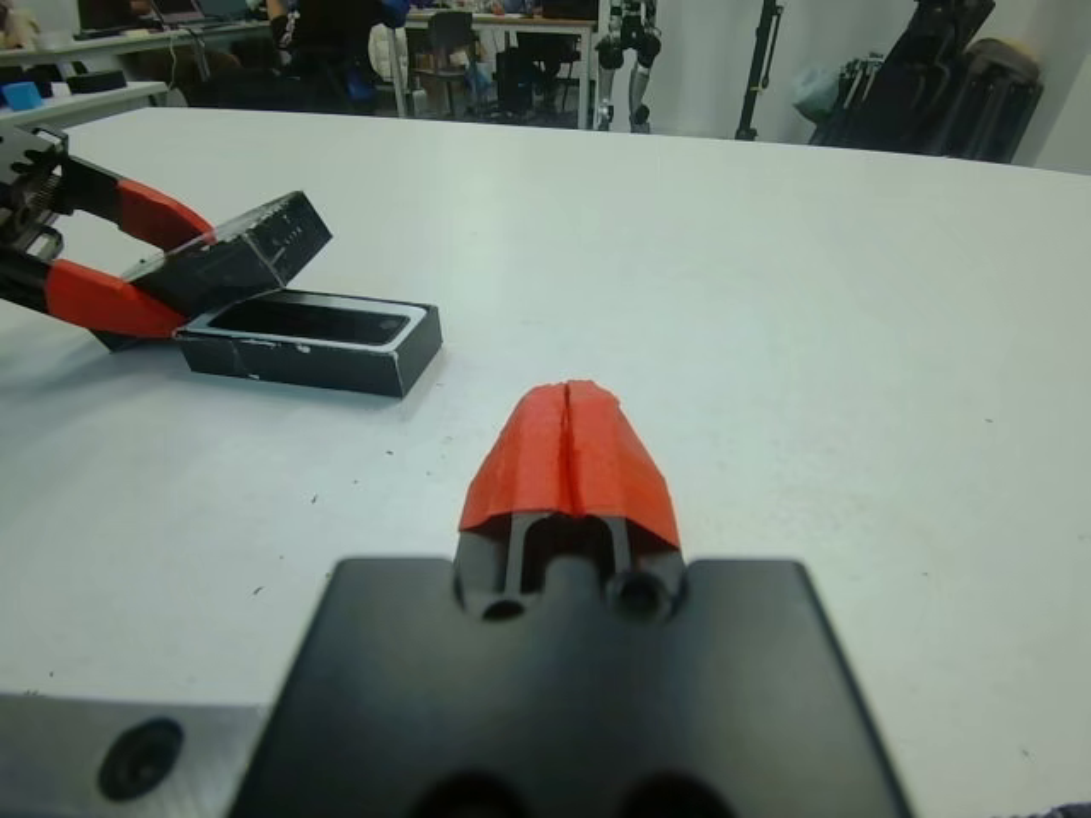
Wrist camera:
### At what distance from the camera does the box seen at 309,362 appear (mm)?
about 218 millimeters

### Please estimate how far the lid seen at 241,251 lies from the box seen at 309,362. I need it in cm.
about 6 centimeters

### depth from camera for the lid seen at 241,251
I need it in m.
about 0.22 meters

